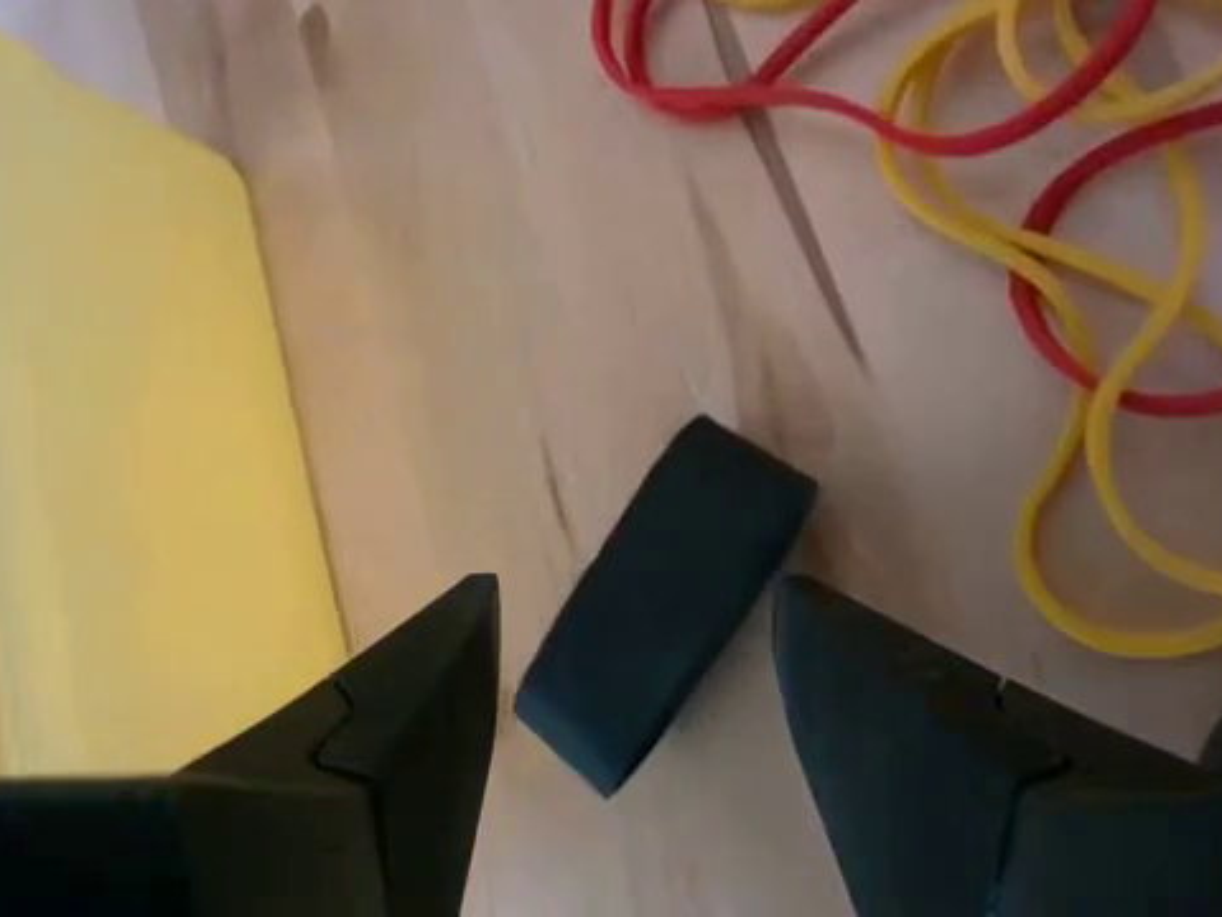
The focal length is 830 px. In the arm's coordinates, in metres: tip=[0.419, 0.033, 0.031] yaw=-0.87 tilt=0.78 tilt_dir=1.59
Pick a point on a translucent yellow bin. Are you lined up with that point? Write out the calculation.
Translucent yellow bin: at (6, 296)
Where the gripper would land, going straight down: (663, 607)
Error right in the picture ~ -0.097 m
Error up in the picture ~ 0.051 m
Picture right, in the arm's axes = (cos(yaw), sin(yaw)) = (cos(-0.87), sin(-0.87)) = (0.645, -0.764)
Picture up, in the arm's axes = (-sin(yaw), cos(yaw)) = (0.764, 0.645)
Move = error right * picture right + error up * picture up = -0.097 * (0.645, -0.764) + 0.051 * (0.764, 0.645) = (-0.024, 0.107) m
Goal = tip + move = (0.419, 0.033) + (-0.024, 0.107) = (0.395, 0.140) m
Distance to move = sqrt((-0.024)**2 + 0.107**2) = 0.110 m
Lined up (within 0.02 m)? 0.110 >= 0.02, so no
